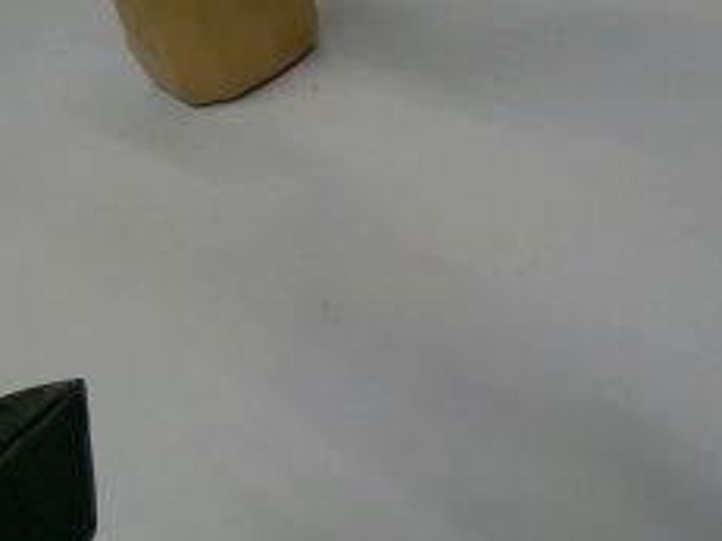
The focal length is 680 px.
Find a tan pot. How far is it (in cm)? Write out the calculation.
Pixel: (220, 29)
Endpoints: (126, 40), (314, 40)
Size in the image = 314 − 126 = 188 px
Actual size ≈ 8.0 cm
Distance = focal length × actual size / size in the image = 680 × 8.0 / 188 = 28.9 cm
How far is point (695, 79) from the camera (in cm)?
23.9
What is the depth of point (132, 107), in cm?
31.1
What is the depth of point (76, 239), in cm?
25.8
